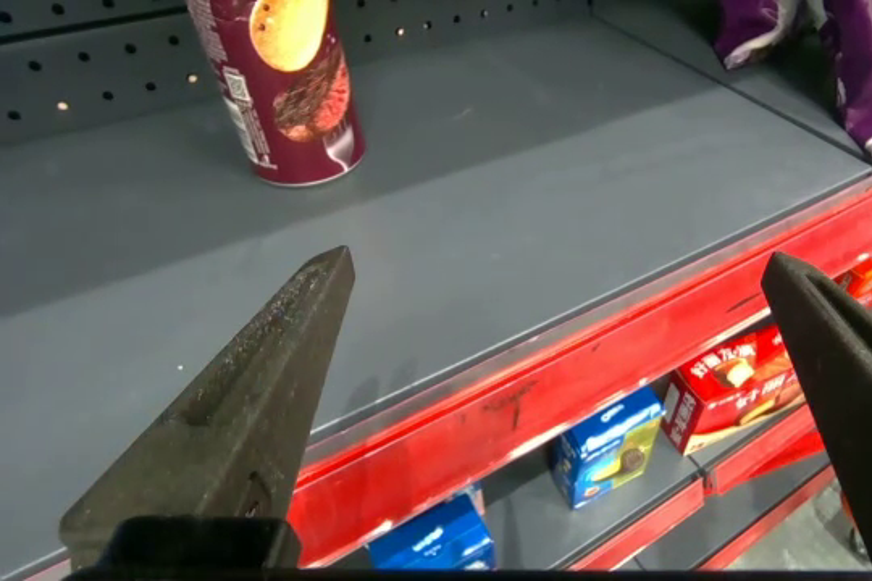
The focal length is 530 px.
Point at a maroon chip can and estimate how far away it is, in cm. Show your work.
Pixel: (270, 41)
Endpoints: (224, 100), (345, 66)
Span in the image = sqrt((345 - 224)**2 + (100 - 66)**2) = 126 px
Physical span ~ 5.8 cm
Distance from the camera = focal length * physical span / span in the image = 530 * 5.8 / 126 = 24.4 cm
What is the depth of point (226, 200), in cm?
26.4
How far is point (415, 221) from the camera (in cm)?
26.1
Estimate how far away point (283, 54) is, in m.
0.230
